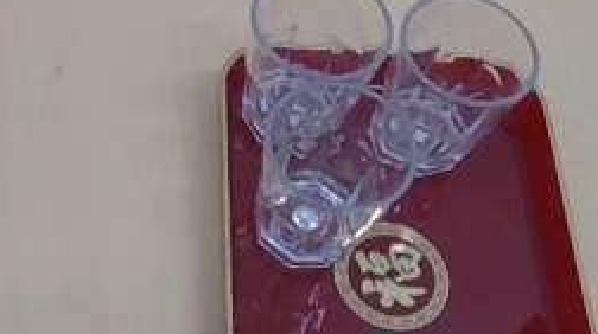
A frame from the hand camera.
Q: If this photo were cropped to just its left half, would most of the gold emblem survive the crop?
A: No.
Q: Poking the gold emblem so it moves away from the image's vertical centre line: left or right side?
A: Left.
